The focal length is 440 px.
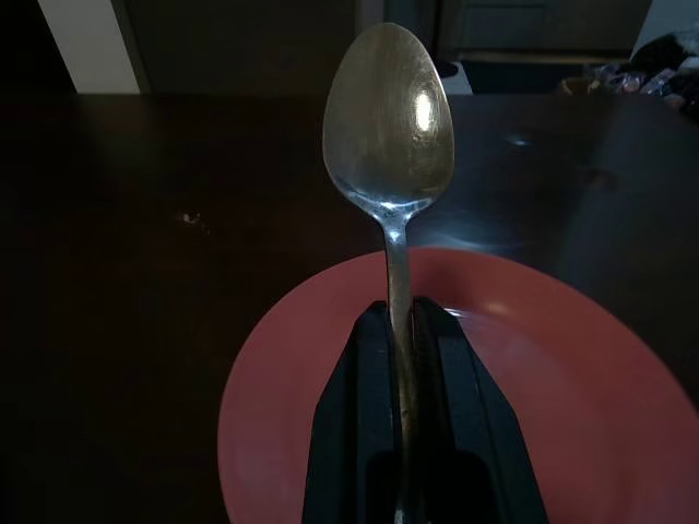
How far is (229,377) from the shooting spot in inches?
7.96

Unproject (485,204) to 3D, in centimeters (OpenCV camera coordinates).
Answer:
(10.7, -4.0, 35.3)

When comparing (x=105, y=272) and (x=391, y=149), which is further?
(x=105, y=272)

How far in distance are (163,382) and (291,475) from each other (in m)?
0.085

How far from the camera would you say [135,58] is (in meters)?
0.891

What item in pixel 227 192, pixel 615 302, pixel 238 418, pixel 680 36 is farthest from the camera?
pixel 680 36

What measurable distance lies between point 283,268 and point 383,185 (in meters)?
0.174

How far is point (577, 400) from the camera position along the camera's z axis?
0.207m

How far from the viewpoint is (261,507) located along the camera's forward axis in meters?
0.161

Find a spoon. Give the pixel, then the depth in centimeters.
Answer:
(388, 126), 12.7 centimeters

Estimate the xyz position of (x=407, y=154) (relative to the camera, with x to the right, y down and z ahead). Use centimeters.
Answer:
(1.6, -2.9, 12.6)

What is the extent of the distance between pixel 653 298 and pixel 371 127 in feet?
0.762

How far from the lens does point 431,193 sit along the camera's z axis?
12.6 centimetres

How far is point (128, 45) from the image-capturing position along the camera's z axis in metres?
0.868

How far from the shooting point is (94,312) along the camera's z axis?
0.261 m

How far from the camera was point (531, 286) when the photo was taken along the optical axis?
9.84 inches

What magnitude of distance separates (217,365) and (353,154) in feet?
0.487

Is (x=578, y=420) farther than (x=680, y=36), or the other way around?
(x=680, y=36)
